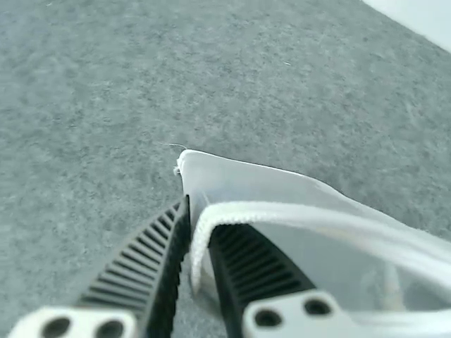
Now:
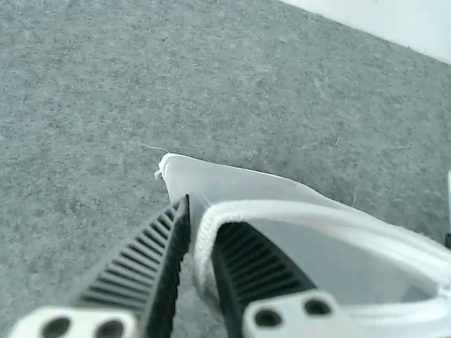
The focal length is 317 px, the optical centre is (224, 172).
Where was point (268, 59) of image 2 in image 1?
[360, 72]
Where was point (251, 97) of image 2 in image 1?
[336, 107]
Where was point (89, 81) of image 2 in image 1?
[183, 61]
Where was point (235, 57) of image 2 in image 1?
[327, 63]
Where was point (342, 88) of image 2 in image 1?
[433, 117]
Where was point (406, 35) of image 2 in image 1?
out of view
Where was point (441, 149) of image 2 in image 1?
out of view
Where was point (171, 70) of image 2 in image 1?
[262, 65]
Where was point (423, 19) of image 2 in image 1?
out of view
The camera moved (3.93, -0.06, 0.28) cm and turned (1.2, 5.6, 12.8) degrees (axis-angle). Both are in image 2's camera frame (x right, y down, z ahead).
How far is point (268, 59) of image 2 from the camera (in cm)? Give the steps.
Same point in image 1: (360, 72)
Lens distortion: small
Corrected for the turn = (360, 72) rotated by (-1.2, -5.6, -12.8) degrees = (301, 59)
Shift in x = 301 - 268 = 33 px
Pixels from centre = 301 - 224 = 77 px
Depth = (focal length * move right - pixels from centre * move ahead) / shift = (317 * 3.93 - 77 * 0.28) / 33 = (1245.81 - 21.56) / 33 = 1224.25 / 33 = 37.1 cm
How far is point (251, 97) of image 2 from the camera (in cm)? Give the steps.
Same point in image 1: (336, 107)
Lens distortion: small
Corrected for the turn = (336, 107) rotated by (-1.2, -5.6, -12.8) degrees = (286, 96)
Shift in x = 286 - 251 = 35 px
Pixels from centre = 286 - 224 = 62 px
Depth = (focal length * move right - pixels from centre * move ahead) / shift = (317 * 3.93 - 62 * 0.28) / 35 = (1245.81 - 17.36) / 35 = 1228.45 / 35 = 35.1 cm
